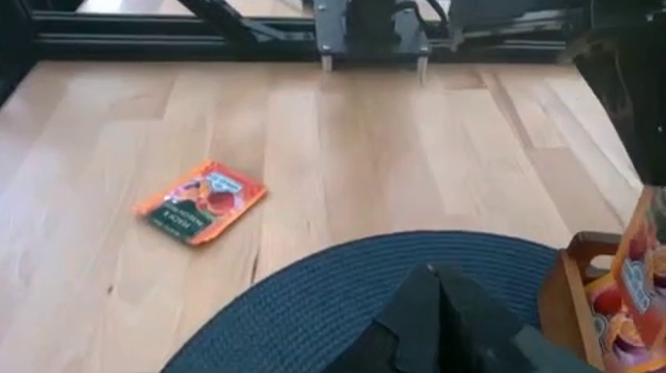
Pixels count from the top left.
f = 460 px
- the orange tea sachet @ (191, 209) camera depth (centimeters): 33.7
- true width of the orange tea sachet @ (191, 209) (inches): 2.9
